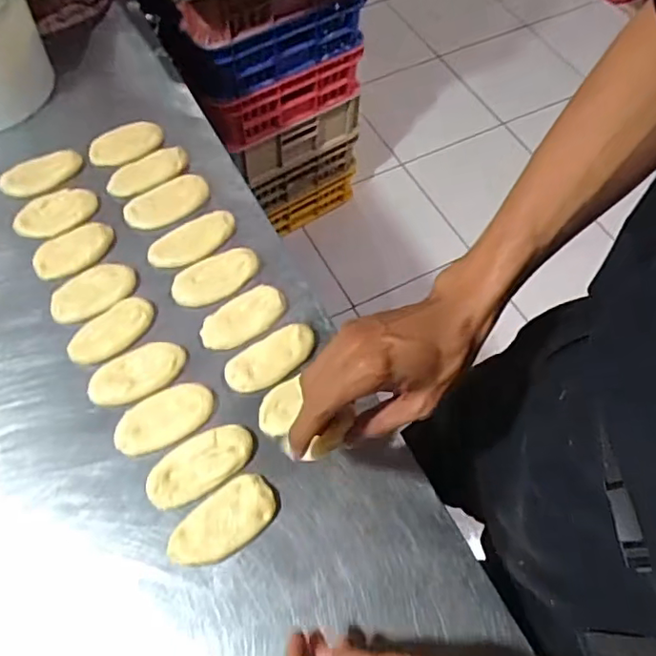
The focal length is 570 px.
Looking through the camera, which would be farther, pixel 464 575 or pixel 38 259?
pixel 38 259

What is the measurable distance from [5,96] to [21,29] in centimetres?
8.6

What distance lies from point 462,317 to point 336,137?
121.5 centimetres

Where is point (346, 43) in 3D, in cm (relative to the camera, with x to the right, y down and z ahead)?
(4.2, -64.5, 130.2)

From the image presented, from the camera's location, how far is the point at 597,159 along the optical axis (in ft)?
1.291

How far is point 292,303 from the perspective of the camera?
0.655 meters

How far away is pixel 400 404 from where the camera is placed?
16.01 inches

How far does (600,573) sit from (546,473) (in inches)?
3.05

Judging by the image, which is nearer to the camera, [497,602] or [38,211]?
[497,602]

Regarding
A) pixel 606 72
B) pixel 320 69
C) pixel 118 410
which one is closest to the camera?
pixel 606 72

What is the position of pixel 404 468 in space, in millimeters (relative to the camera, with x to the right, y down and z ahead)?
(76, 139, 568)

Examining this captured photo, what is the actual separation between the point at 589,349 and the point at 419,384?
4.70 inches

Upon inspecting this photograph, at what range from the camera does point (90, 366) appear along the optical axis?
62.2 centimetres

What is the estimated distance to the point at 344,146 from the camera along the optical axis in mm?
1556

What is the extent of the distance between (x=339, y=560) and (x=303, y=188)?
123.1 cm

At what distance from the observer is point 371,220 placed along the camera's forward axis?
174.0cm

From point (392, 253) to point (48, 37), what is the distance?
1.033m

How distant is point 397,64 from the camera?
2.037 meters

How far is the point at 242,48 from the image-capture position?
45.20 inches

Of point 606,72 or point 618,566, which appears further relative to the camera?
point 606,72

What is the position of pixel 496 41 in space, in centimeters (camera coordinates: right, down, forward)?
(64.7, -110.1, 220.9)

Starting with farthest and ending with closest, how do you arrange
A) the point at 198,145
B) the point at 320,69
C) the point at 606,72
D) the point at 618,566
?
the point at 320,69 > the point at 198,145 > the point at 606,72 > the point at 618,566

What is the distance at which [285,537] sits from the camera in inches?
20.98
